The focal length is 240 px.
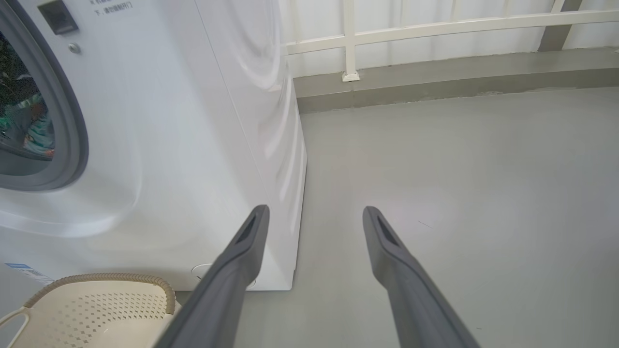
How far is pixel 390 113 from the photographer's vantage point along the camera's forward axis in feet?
3.105

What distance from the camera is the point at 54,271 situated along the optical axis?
45.3 cm

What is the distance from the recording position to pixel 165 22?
0.526ft

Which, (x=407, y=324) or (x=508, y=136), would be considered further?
(x=508, y=136)

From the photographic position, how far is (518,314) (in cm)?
38.1

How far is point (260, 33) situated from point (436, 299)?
1.405ft

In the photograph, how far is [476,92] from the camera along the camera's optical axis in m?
0.928

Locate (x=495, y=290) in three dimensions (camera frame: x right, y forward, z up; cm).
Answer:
(33.4, 41.6, -17.5)

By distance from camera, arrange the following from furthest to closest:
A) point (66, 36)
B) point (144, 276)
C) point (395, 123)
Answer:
1. point (395, 123)
2. point (144, 276)
3. point (66, 36)

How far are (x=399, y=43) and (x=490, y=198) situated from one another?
2.701 feet

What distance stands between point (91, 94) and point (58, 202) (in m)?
0.225

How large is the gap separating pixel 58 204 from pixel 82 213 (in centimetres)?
3.7

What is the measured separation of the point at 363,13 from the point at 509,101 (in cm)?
66.5

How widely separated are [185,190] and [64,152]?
0.485 ft

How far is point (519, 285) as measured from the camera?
414mm

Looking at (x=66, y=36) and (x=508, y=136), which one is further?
(x=508, y=136)

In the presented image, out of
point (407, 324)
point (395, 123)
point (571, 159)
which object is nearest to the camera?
point (407, 324)

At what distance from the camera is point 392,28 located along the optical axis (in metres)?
0.934

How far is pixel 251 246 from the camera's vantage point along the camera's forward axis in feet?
0.269

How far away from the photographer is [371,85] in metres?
0.973

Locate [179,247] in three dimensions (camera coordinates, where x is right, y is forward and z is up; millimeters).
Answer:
(-198, 356, -81)

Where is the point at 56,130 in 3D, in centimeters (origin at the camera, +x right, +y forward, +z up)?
(-27.3, 24.2, 6.8)

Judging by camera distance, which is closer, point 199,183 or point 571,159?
point 199,183
